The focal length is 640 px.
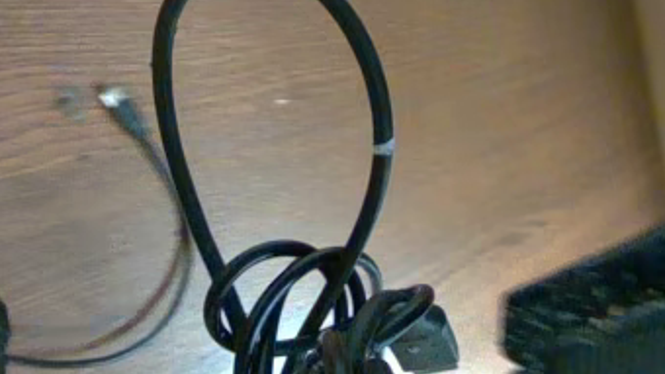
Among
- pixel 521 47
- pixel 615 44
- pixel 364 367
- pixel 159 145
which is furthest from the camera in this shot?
pixel 615 44

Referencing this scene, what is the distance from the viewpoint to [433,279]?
477mm

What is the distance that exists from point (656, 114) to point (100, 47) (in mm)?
758

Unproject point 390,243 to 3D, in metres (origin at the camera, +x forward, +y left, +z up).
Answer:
(0.446, -0.041, -0.040)

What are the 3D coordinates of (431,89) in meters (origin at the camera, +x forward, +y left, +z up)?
(0.493, -0.077, 0.077)

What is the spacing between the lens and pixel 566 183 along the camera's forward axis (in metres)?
0.641

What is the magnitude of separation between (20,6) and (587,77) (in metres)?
0.590

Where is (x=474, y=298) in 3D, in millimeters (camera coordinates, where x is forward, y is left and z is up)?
(512, -115, -90)

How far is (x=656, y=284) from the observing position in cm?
12.0

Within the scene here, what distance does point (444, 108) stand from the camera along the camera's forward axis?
503 mm

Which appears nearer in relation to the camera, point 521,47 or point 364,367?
point 364,367

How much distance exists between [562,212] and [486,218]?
140 millimetres

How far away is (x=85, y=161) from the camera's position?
0.991 feet

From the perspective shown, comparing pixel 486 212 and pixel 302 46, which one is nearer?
pixel 302 46

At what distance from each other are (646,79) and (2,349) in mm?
807

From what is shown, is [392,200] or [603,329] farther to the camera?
[392,200]

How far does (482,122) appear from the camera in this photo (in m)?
0.538

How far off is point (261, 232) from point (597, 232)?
45.5 cm

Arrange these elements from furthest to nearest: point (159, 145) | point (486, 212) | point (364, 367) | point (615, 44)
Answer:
point (615, 44) → point (486, 212) → point (159, 145) → point (364, 367)

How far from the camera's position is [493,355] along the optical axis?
0.527 m

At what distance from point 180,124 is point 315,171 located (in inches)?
3.83

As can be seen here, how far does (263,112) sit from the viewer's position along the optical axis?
1.237 feet

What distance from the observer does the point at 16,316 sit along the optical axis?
0.277 m
